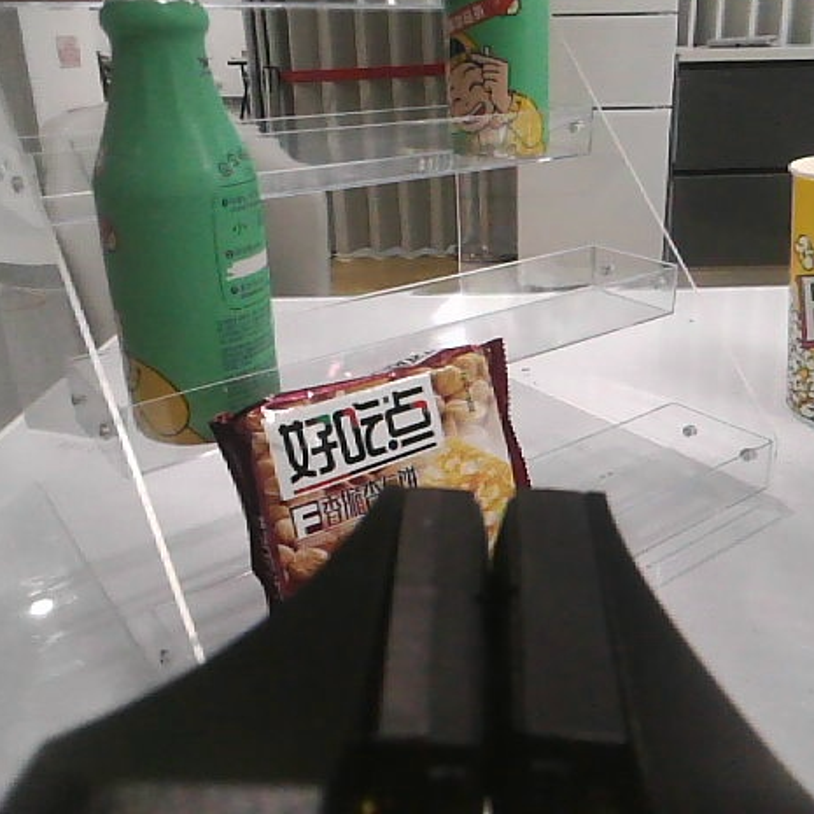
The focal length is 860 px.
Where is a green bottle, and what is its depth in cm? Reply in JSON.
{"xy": [181, 214], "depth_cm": 34.2}
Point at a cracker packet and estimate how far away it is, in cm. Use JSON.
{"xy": [312, 454], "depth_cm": 35.3}
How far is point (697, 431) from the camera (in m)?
0.61
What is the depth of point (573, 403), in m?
0.66
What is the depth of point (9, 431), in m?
0.62
